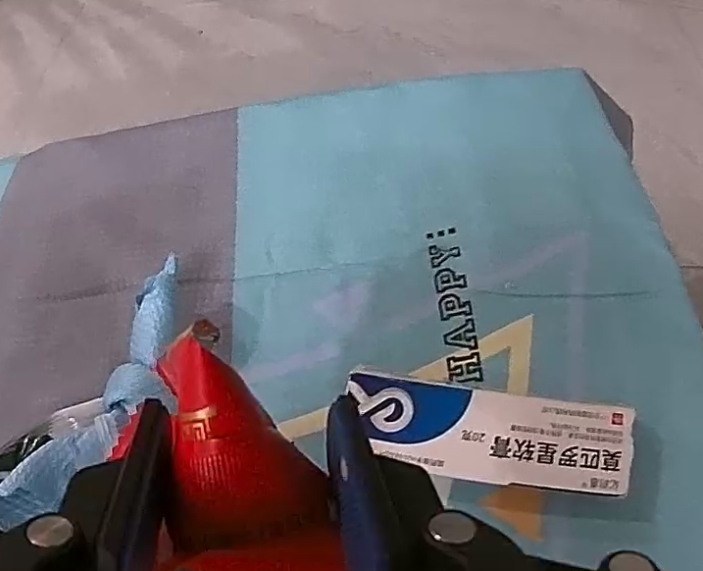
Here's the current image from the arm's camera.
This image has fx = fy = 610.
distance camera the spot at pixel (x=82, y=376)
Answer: I'd estimate 0.299 m.
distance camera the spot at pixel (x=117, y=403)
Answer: I'd estimate 0.250 m.
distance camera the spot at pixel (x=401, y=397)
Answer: I'd estimate 0.264 m.
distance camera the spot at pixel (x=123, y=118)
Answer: I'd estimate 0.894 m.
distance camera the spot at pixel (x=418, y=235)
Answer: I'd estimate 0.328 m.
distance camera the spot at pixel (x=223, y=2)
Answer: I'd estimate 1.045 m.
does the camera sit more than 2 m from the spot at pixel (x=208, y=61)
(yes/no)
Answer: No
